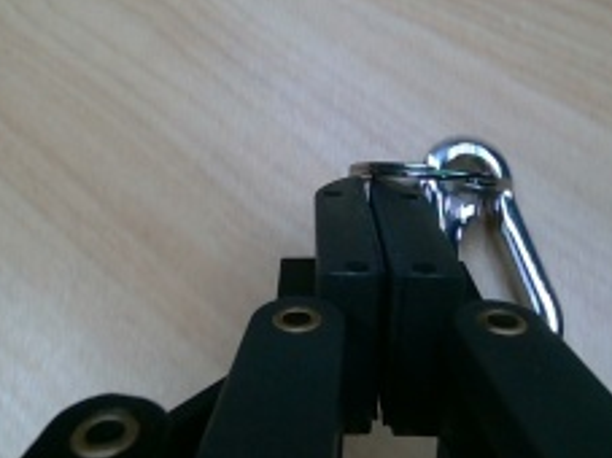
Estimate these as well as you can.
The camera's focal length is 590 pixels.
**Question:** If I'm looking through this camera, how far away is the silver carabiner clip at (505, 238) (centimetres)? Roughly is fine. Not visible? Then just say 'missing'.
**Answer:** 11 centimetres.

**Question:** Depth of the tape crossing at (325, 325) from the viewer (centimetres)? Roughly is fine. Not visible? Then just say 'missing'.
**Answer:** missing

